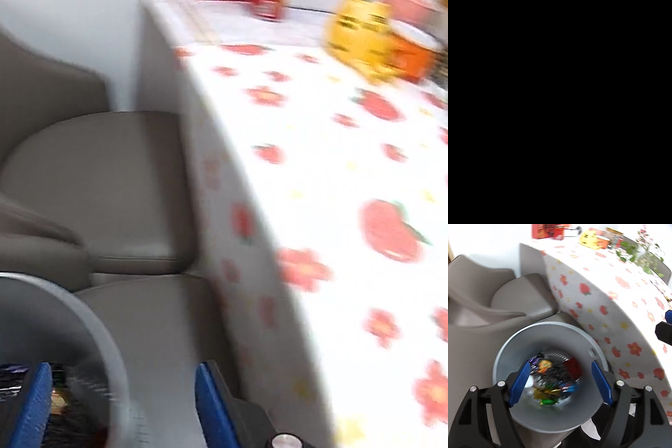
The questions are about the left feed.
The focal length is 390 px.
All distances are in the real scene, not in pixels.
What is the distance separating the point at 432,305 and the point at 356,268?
0.276 ft

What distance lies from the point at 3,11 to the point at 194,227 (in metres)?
0.640

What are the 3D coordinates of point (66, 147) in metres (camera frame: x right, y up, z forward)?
(-0.339, 0.177, 0.806)

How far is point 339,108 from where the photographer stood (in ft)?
1.624

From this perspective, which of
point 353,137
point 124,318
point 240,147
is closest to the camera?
point 240,147

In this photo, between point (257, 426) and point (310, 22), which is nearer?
point (257, 426)

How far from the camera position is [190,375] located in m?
0.523

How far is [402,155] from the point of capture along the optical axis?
45.3cm

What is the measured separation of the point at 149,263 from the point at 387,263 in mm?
433

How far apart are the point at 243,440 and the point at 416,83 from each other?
2.331 ft

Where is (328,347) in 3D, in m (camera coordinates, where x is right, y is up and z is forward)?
(0.081, -0.088, 0.275)

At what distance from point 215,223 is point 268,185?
0.169 metres

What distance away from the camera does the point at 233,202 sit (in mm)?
426

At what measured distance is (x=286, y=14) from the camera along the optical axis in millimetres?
736

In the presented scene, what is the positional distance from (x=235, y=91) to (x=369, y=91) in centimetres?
22.7

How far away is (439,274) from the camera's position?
1.119ft

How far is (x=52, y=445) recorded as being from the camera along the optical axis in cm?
34.8

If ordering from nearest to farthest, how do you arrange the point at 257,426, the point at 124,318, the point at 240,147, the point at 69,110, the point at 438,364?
the point at 257,426 < the point at 438,364 < the point at 240,147 < the point at 124,318 < the point at 69,110

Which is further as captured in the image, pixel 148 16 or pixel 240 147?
pixel 148 16

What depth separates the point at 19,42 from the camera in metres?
0.744

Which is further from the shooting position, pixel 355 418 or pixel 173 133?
pixel 173 133

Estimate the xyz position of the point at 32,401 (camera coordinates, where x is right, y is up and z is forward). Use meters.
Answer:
(-0.049, -0.047, 0.086)

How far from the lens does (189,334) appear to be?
0.563 meters
